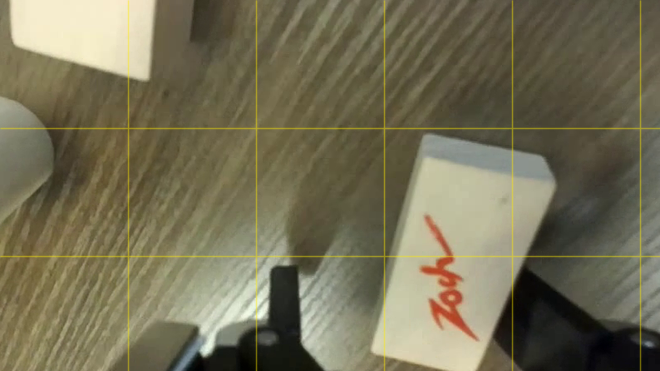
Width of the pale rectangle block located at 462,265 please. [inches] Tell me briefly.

Width-wise, the pale rectangle block located at 462,265 comes in at 1.1 inches.

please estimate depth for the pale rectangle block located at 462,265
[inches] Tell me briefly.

The distance from the camera to the pale rectangle block located at 462,265 is 5.3 inches.

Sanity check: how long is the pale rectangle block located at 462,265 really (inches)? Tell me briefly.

The maximum extent of the pale rectangle block located at 462,265 is roughly 2.2 inches.

